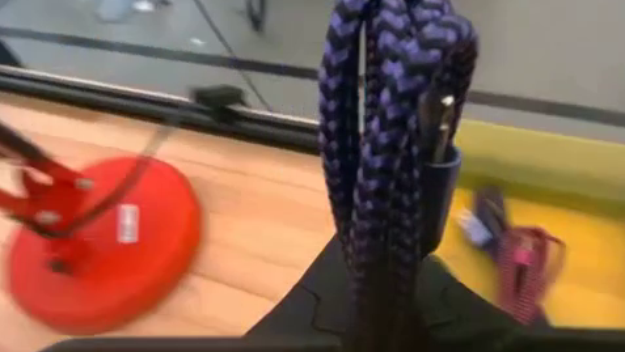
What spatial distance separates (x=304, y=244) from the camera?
12.61 inches

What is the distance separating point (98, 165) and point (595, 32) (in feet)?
6.68

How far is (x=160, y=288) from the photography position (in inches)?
11.78

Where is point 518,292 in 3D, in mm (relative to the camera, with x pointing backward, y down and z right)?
(-252, 70, 124)

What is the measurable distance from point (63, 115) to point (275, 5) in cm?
189.5

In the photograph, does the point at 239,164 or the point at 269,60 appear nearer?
the point at 239,164

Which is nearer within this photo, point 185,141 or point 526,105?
point 185,141

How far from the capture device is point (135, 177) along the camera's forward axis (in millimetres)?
349

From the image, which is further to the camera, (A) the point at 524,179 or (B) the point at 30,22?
(B) the point at 30,22

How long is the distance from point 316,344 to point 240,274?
11.36 inches

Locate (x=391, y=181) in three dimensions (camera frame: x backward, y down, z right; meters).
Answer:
(-0.063, 0.001, 0.012)

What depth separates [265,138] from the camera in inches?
15.20

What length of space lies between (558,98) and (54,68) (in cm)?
227.6

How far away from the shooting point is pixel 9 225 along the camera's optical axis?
37.1cm

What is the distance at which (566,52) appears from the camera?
169.4 centimetres

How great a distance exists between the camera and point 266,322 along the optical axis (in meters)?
0.06

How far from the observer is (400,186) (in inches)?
2.56

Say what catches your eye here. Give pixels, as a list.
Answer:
- coiled purple braided USB cable [389,134]
- pink cable [523,259]
- metal plug [435,121]
